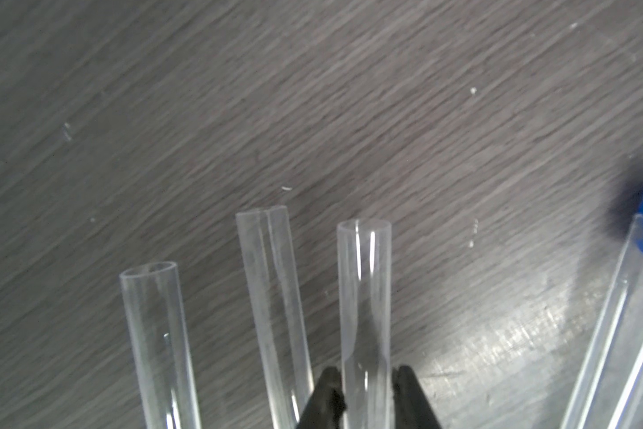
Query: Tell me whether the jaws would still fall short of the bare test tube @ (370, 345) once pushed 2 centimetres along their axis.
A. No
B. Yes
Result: A
